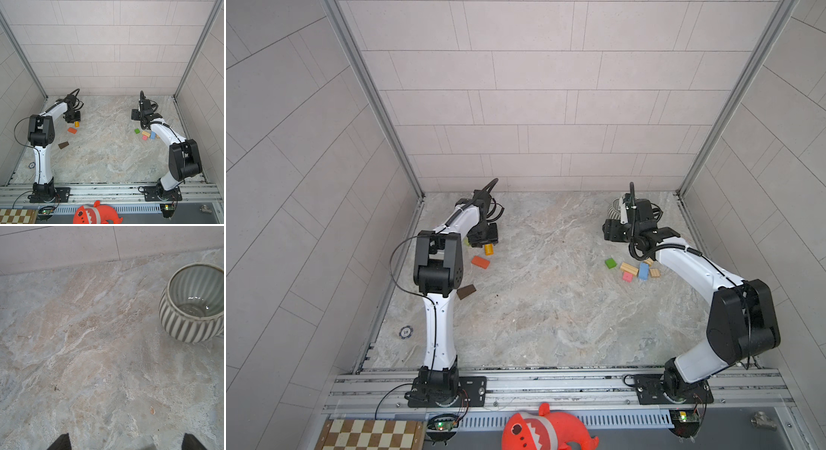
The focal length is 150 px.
Range to the grey-and-white striped mug near [195, 322]?
A: 0.04 meters
B: 0.09 meters
C: 0.02 meters
D: 0.19 meters
-> D: 0.19 meters
Is pixel [54, 386] further away from the camera than pixel [157, 269]?
A: No
B: Yes
-> A: No
Distance of pixel [190, 247] from the lens?
A: 0.12 meters
B: 0.35 meters
C: 0.60 meters
D: 0.20 meters
-> B: 0.35 meters
Depth estimate for pixel [131, 279], please.
A: 0.53 meters
B: 0.34 meters
-> B: 0.34 meters
